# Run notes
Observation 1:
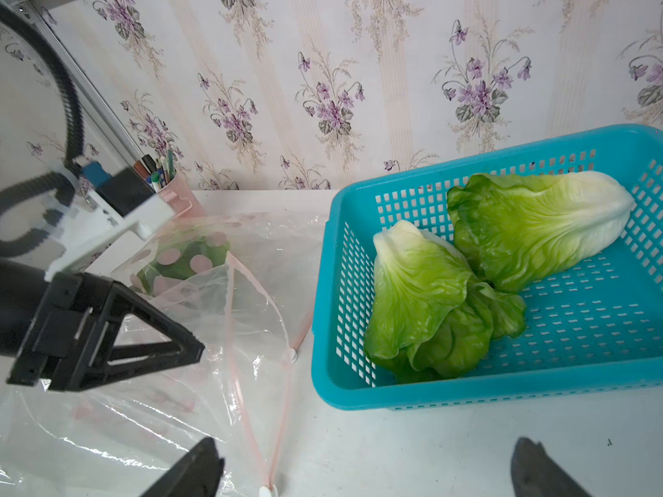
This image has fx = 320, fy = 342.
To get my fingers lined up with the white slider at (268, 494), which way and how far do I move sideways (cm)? 8.8 cm to the left.
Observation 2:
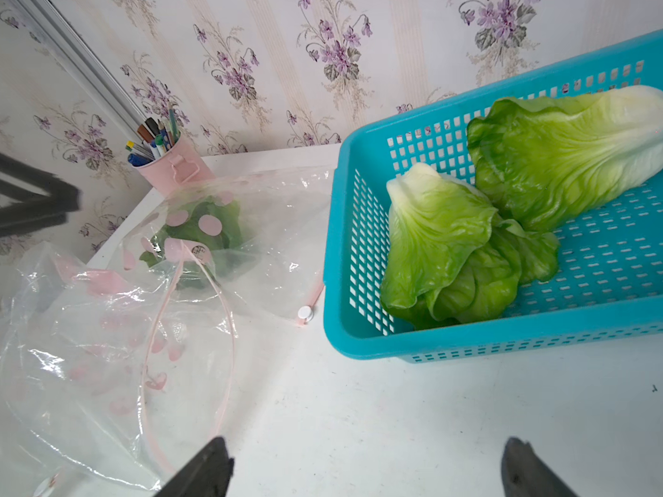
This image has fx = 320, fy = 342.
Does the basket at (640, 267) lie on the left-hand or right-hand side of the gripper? Right.
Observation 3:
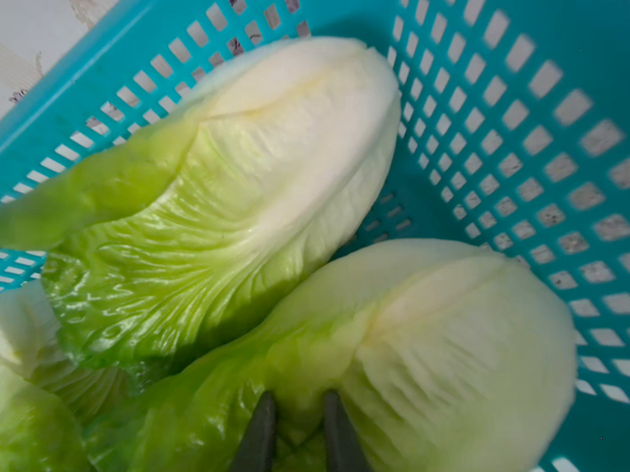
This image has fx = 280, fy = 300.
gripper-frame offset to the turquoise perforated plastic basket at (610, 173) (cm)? 8.2 cm to the right / 7.1 cm up / 1.3 cm forward.
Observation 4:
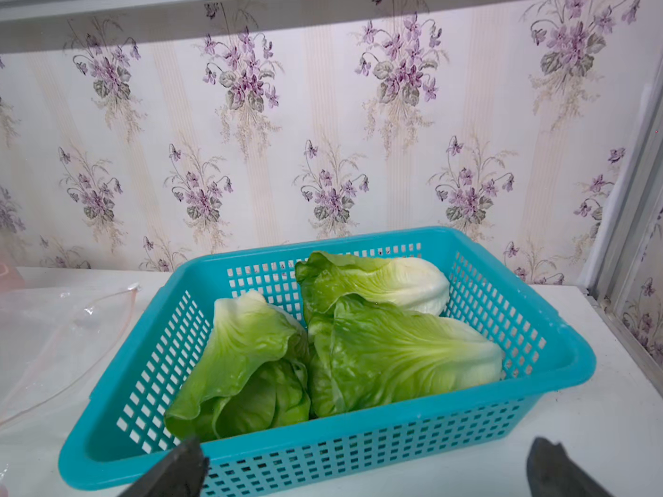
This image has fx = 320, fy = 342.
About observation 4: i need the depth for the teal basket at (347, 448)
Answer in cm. 23.5 cm.
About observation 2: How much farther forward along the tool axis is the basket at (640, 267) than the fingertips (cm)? 19.2 cm.
